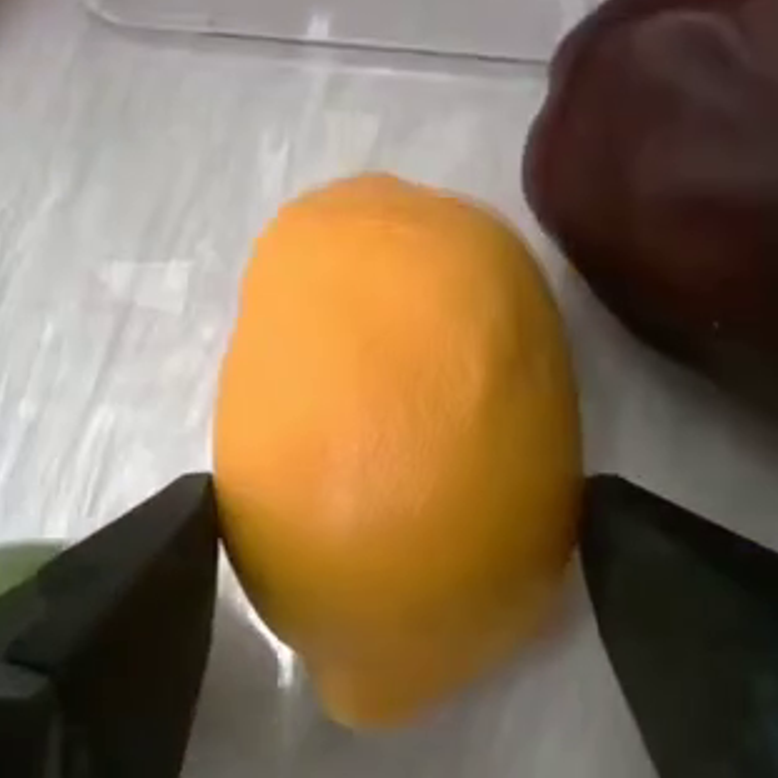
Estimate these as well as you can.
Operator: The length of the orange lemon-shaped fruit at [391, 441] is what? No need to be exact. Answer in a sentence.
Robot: The estimate for the length of the orange lemon-shaped fruit at [391, 441] is 7 centimeters.
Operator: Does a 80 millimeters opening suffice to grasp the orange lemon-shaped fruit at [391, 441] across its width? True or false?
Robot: True
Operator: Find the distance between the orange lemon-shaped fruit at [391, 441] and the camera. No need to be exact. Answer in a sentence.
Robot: The estimated depth of the orange lemon-shaped fruit at [391, 441] from the camera is 9 centimeters.
